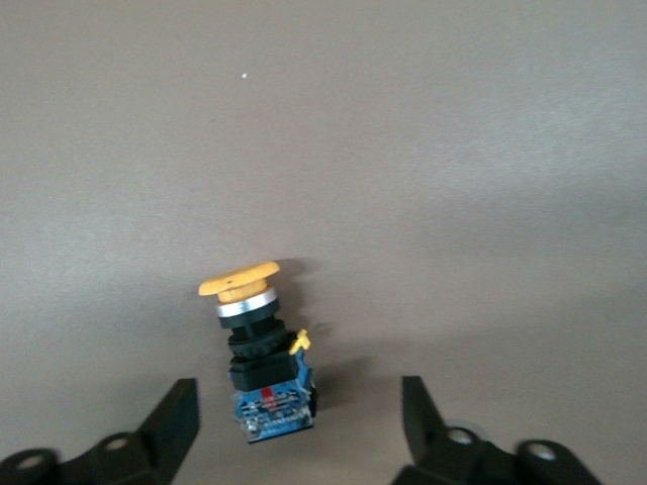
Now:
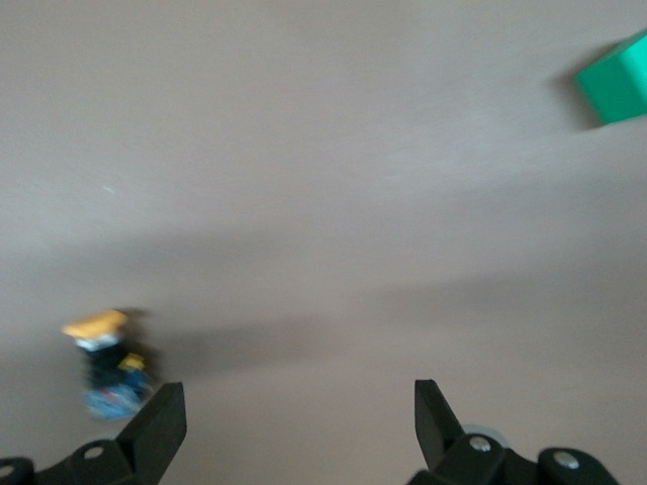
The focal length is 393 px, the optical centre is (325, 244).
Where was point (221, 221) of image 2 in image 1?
[424, 101]
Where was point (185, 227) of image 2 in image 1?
[366, 117]
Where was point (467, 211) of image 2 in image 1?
out of view
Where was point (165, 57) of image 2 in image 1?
out of view
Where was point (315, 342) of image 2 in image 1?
[595, 291]
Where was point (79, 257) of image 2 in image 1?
[203, 180]
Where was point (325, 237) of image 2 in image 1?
[599, 109]
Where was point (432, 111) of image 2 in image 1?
out of view
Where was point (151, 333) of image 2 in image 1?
[319, 297]
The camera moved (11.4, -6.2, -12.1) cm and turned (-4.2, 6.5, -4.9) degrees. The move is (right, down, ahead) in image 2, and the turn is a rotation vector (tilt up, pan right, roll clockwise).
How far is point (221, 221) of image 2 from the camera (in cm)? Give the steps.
Match in image 1: (424, 101)
Lens distortion: small
Without the rotation = (424, 101) rotated by (4.2, -6.5, 4.9) degrees = (393, 79)
Parallax in x = 393 − 221 = 172 px
Pixels from centre = 393 − 325 = 68 px
Depth = (focal length × move right − pixels from centre × move ahead) / parallax = (393 × 11.4 − 68 × (-12.1)) / 172 = (4480.2 − (-822.8)) / 172 = 5303 / 172 = 30.8 cm
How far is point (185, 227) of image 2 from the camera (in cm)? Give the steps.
Match in image 1: (366, 117)
Lens distortion: small
Without the rotation = (366, 117) rotated by (4.2, -6.5, 4.9) degrees = (334, 88)
Parallax in x = 334 − 185 = 149 px
Pixels from centre = 334 − 325 = 9 px
Depth = (focal length × move right − pixels from centre × move ahead) / parallax = (393 × 11.4 − 9 × (-12.1)) / 149 = (4480.2 − (-108.9)) / 149 = 4589.1 / 149 = 30.8 cm
